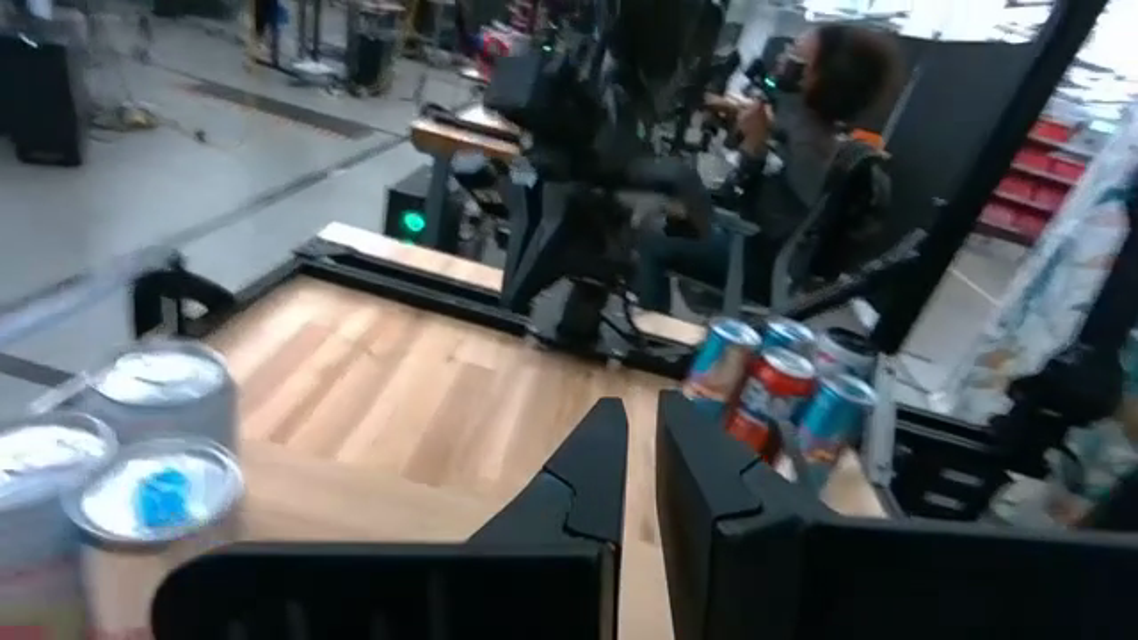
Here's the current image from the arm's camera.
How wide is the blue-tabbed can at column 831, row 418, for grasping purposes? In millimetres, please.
roughly 50mm
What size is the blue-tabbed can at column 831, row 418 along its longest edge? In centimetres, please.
roughly 9.3cm
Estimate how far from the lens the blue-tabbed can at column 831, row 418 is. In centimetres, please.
roughly 54.3cm
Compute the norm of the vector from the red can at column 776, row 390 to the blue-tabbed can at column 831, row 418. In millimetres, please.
roughly 56mm
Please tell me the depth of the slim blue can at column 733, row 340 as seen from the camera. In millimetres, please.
roughly 583mm
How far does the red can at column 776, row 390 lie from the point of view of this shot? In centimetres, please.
roughly 57.1cm
